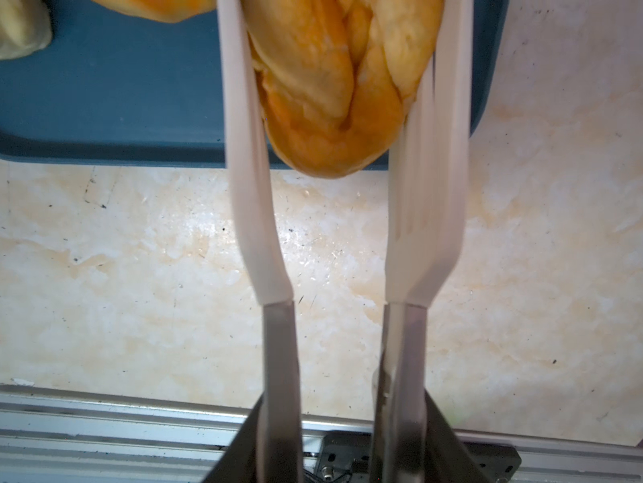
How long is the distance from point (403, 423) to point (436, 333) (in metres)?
0.162

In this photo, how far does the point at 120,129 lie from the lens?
14.7cm

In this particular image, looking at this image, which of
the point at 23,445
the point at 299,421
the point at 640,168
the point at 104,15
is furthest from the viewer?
the point at 23,445

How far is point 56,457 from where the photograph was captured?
0.249 metres

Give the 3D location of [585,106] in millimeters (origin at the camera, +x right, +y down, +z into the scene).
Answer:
(152, -73, 143)

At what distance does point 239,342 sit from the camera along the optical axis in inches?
8.20

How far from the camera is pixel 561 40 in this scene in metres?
0.131

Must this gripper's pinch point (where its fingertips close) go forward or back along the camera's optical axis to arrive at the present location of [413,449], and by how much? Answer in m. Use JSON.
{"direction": "back", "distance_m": 0.035}

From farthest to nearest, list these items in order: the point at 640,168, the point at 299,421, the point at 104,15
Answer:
the point at 640,168, the point at 104,15, the point at 299,421

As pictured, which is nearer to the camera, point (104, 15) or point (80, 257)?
point (104, 15)

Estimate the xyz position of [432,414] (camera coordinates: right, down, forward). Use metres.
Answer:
(0.028, 0.041, 0.067)

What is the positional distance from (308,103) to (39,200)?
180 mm

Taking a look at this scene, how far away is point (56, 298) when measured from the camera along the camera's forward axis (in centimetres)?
19.3

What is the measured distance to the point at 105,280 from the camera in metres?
0.187

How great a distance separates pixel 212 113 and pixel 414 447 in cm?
15.5

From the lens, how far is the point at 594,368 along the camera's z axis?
0.224 meters

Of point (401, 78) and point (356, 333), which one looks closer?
point (401, 78)

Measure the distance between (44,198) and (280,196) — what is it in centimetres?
13.5

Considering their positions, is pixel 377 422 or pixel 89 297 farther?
pixel 89 297

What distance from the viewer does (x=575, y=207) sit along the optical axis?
167mm

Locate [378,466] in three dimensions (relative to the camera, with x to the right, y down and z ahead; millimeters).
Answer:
(15, 55, 71)

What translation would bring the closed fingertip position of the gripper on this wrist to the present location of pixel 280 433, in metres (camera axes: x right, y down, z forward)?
(-0.014, -0.009, -0.034)

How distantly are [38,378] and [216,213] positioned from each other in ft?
0.634

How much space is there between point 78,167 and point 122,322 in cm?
10.1

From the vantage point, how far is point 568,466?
10.93 inches

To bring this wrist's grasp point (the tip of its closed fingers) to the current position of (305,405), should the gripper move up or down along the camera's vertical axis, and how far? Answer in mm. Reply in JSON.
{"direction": "down", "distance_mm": 83}

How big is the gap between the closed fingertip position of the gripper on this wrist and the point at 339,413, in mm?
178
